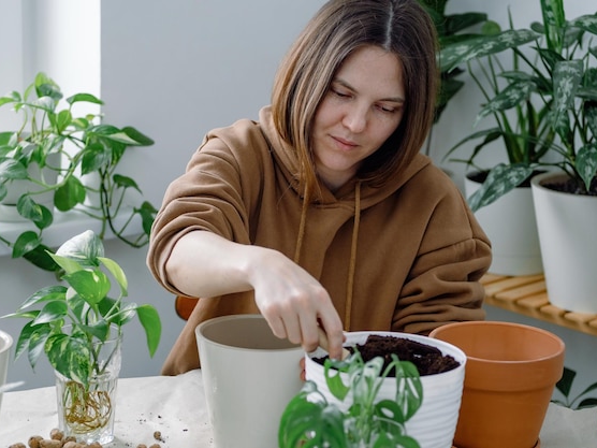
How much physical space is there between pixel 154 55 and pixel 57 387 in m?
1.09

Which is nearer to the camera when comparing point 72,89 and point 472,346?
point 472,346

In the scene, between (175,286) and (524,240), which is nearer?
(175,286)

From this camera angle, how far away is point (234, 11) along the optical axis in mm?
2158

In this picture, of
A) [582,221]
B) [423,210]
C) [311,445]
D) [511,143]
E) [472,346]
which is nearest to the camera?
[311,445]

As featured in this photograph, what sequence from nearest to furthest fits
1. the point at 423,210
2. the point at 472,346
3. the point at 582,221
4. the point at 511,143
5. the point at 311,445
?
1. the point at 311,445
2. the point at 472,346
3. the point at 423,210
4. the point at 582,221
5. the point at 511,143

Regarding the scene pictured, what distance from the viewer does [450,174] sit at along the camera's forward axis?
7.99ft

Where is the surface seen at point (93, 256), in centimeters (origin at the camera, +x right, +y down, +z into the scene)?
(-24, 4, 111)

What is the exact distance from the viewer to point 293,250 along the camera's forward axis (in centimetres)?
149

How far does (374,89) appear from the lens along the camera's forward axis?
4.39ft

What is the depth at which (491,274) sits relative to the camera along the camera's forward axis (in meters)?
2.15

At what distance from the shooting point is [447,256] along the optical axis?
1466mm

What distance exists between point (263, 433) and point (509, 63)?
1.54 m

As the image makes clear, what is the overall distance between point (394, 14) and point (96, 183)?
891 mm

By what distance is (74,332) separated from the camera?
1075 mm

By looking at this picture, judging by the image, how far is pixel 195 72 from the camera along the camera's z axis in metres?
2.11

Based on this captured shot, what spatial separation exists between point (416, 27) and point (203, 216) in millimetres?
440

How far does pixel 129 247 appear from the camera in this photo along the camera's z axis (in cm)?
210

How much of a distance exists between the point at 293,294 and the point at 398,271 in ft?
1.98

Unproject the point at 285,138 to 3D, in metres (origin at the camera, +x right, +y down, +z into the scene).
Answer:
(-0.02, -0.13, 1.43)

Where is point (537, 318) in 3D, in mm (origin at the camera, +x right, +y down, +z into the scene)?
(514, 203, 2045)

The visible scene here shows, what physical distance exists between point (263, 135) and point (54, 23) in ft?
2.52

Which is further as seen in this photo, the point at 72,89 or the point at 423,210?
the point at 72,89
